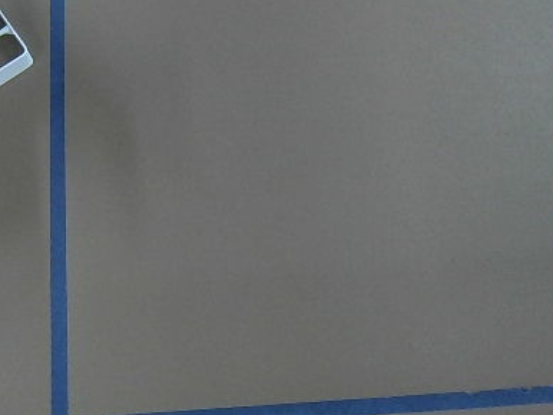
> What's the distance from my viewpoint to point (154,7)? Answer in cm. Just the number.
45.8
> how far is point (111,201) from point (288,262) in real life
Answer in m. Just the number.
0.117
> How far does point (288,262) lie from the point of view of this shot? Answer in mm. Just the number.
405
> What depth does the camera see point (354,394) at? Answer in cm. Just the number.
38.1
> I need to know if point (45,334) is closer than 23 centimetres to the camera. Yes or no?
no
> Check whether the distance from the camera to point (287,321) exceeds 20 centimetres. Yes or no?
yes
